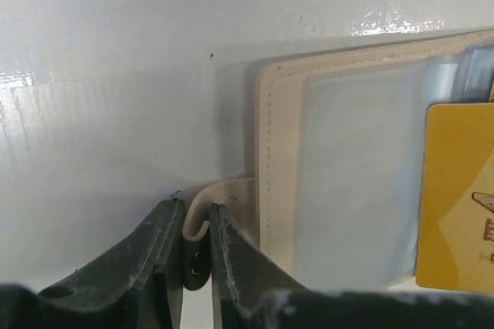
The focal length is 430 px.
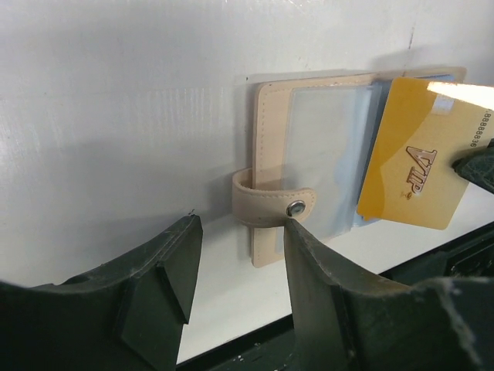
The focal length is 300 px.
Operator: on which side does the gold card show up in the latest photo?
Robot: right
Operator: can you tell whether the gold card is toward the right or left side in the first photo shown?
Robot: right
